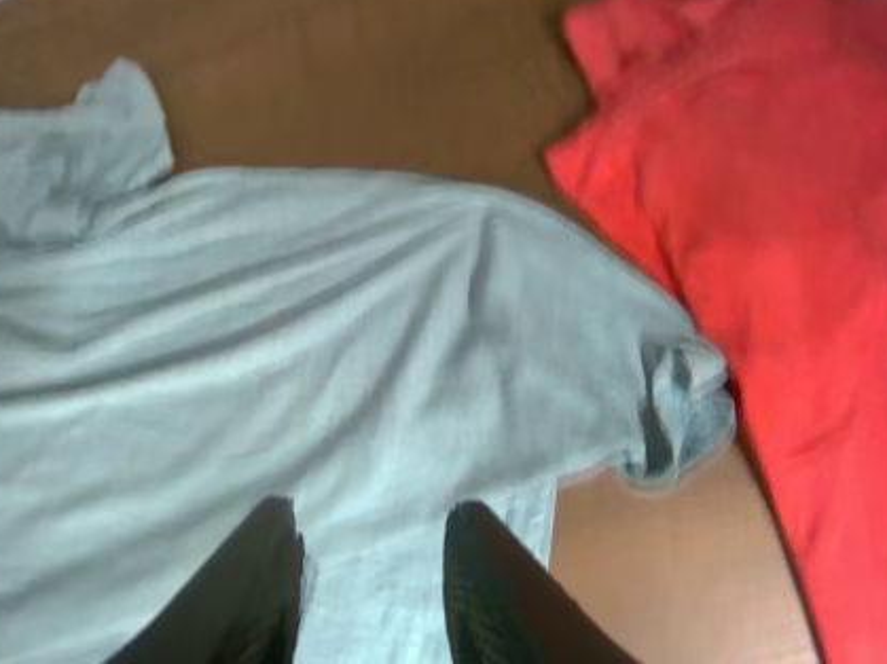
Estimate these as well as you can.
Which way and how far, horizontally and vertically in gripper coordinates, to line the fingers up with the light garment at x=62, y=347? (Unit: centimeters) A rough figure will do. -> left by 20, down by 16
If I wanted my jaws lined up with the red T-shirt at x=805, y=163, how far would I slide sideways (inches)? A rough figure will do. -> right by 10
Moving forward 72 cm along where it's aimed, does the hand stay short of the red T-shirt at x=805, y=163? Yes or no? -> No
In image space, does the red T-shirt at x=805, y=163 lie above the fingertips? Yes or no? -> Yes
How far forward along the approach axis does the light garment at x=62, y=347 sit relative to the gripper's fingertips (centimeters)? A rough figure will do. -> 32
